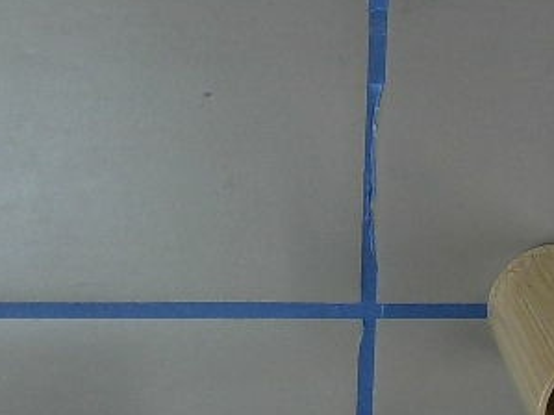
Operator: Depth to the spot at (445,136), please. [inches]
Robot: Estimated at 18.9 in.
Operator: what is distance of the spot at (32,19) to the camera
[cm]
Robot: Close to 47.5 cm.
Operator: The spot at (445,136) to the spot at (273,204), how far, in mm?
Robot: Roughly 106 mm.
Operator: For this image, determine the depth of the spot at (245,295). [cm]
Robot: Roughly 51.5 cm from the viewpoint.
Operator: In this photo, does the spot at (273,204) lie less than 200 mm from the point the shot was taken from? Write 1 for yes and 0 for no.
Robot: 0
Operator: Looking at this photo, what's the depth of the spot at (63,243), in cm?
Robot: Depth: 51.2 cm.
